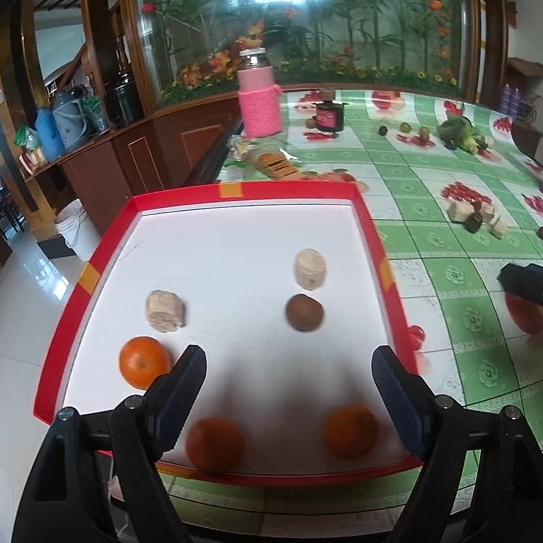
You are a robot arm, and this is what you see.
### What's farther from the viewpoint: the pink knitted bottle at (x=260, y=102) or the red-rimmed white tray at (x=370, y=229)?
the pink knitted bottle

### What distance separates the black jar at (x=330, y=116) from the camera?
about 17.2 inches

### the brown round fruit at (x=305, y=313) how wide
about 1.0 inches

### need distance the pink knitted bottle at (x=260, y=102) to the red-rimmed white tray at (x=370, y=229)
about 14.1 inches

